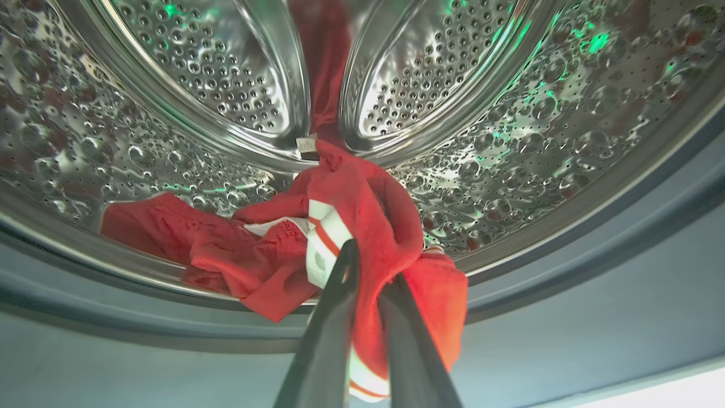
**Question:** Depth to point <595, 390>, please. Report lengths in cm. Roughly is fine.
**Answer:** 11 centimeters

